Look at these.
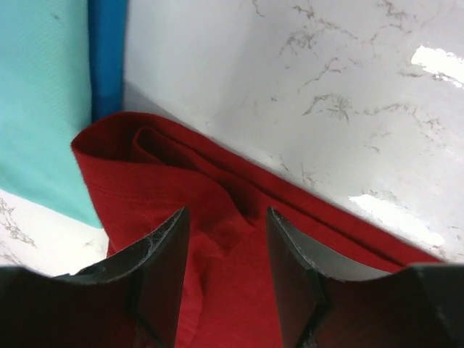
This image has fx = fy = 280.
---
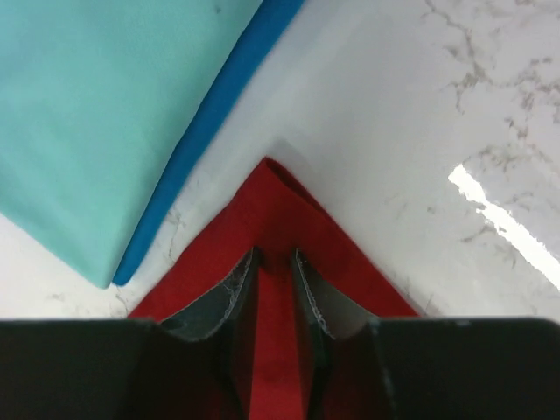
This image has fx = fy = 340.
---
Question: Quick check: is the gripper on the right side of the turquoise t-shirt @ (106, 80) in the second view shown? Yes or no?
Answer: yes

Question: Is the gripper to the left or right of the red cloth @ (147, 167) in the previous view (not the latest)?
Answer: right

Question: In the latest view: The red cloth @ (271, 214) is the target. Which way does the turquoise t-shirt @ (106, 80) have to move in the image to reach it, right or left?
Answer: right

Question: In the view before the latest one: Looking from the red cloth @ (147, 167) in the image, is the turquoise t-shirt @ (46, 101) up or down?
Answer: up

